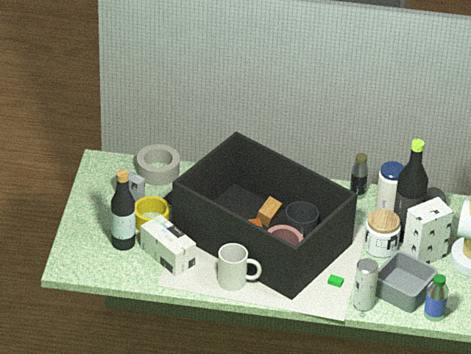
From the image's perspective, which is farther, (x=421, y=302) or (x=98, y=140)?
(x=98, y=140)

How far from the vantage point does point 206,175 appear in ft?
13.890

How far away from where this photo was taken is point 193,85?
460.0 centimetres

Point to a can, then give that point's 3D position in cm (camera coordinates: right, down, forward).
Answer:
(365,284), at (31.1, 25.6, 398.6)

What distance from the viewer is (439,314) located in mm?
4016

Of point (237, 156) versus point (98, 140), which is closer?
point (237, 156)

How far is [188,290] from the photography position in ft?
13.382

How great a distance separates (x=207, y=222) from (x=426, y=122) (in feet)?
2.585

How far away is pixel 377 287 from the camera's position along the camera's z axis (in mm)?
4068

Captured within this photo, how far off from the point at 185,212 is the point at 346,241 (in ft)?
1.351

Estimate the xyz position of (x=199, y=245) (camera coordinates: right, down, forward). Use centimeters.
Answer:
(-9.0, 17.3, 418.8)

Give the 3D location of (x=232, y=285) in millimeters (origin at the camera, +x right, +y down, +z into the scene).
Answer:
(-8, 265, 4071)

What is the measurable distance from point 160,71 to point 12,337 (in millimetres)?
1057

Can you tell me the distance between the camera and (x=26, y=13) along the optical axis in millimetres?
6397

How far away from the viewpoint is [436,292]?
397.3 centimetres

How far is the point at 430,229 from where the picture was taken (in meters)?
4.098

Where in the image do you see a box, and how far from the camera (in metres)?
[428, 230], 4.095 metres

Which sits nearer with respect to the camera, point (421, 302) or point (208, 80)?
point (421, 302)

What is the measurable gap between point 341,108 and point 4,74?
191.4cm
